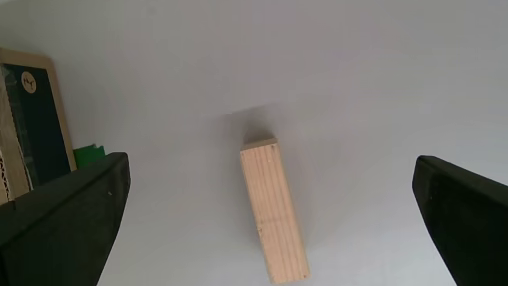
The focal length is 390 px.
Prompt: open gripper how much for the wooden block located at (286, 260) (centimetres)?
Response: 3.4 centimetres

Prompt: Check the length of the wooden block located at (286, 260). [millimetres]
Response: 127 millimetres

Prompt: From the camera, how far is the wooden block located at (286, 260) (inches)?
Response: 13.8 inches

